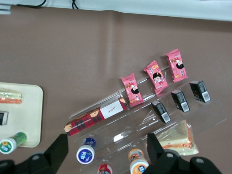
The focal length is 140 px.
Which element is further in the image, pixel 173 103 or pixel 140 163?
pixel 173 103

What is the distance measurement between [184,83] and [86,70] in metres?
0.426

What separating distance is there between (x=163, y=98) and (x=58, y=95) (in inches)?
17.80

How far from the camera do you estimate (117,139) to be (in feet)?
1.973

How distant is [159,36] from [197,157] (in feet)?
1.921

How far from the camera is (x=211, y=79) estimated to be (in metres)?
0.610

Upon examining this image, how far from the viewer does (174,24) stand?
23.62 inches

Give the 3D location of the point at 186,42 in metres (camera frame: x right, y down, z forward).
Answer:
(0.300, -0.194, 0.603)

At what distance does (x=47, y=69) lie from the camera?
0.593 meters

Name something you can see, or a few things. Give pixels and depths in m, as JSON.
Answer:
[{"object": "tray", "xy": [30, 109], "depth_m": 0.593}]

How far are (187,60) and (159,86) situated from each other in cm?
19.1

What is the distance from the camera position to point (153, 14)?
0.596 m

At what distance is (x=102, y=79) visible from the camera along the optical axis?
0.600m

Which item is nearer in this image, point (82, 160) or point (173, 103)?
point (82, 160)

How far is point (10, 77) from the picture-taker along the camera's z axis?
0.589 meters

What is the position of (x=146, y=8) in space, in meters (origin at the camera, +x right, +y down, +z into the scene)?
(0.124, -0.338, 0.595)

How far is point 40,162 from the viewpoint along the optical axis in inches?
3.60
